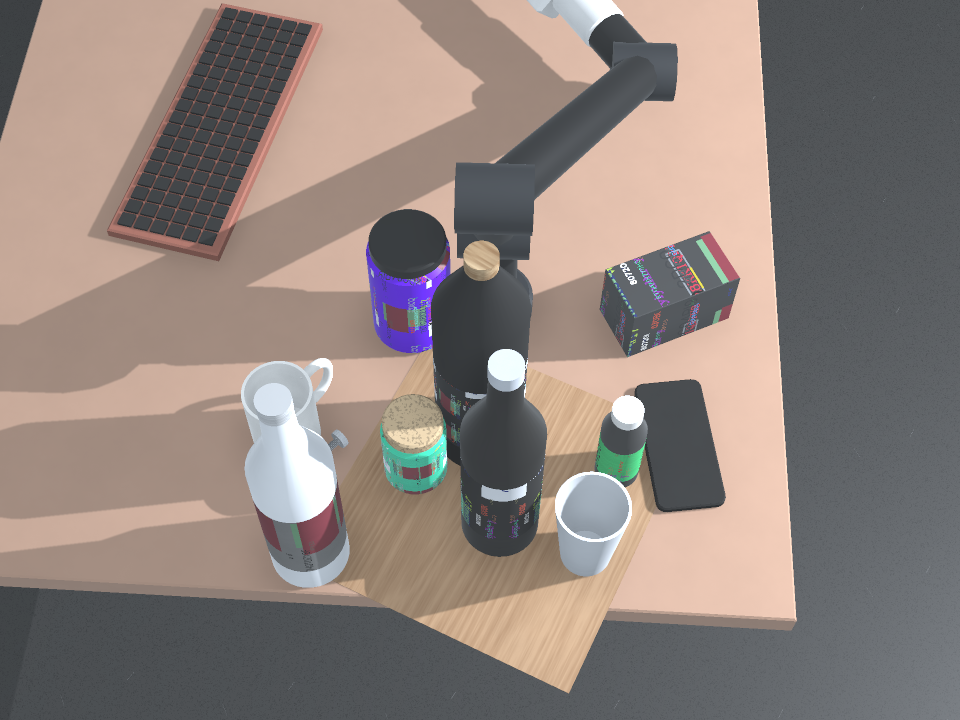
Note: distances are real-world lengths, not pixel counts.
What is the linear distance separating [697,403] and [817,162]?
4.397 ft

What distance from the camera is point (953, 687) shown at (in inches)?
83.21

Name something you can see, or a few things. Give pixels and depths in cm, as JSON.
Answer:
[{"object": "jar", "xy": [406, 276], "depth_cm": 134.5}, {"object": "box", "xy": [668, 293], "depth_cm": 141.7}]

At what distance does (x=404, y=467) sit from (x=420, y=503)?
0.065 metres

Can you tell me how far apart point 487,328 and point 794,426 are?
127.4 cm

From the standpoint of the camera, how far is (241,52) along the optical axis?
1.664 metres

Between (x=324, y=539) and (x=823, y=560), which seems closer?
(x=324, y=539)

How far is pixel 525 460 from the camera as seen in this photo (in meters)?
1.190

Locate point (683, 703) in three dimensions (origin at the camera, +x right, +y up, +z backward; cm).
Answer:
(30.7, -51.8, -209.8)

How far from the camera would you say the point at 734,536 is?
4.475 feet

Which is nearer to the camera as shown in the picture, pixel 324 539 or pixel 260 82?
pixel 324 539

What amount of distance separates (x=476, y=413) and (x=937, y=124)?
5.947ft

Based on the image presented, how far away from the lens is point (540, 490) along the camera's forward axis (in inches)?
50.41

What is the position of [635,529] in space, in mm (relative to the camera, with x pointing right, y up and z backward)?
(153, -166, -1367)

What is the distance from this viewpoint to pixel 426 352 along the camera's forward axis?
1469 millimetres

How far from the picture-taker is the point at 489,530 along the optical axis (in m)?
1.301

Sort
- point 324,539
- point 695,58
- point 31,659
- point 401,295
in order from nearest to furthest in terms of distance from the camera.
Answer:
point 324,539
point 401,295
point 695,58
point 31,659

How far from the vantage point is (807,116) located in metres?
2.692
